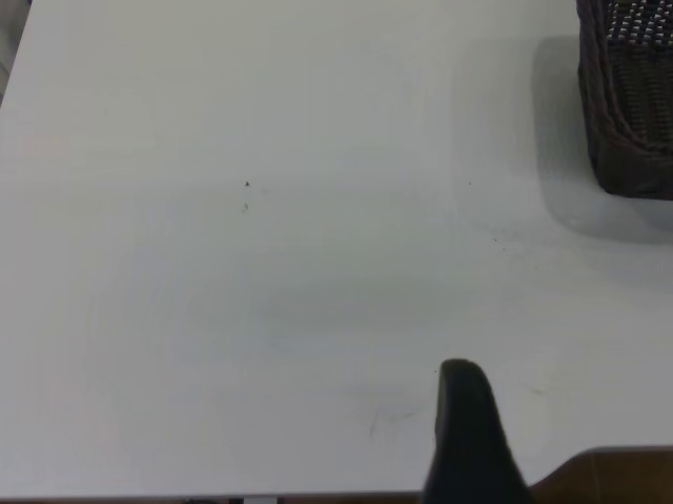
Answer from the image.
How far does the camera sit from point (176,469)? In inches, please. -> approximately 16.0 in
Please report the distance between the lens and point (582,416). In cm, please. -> approximately 41.8 cm
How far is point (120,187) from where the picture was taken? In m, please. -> approximately 0.503 m
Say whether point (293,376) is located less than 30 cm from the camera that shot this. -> no
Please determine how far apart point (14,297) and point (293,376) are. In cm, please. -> approximately 21.0 cm
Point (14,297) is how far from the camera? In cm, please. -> approximately 46.3 cm
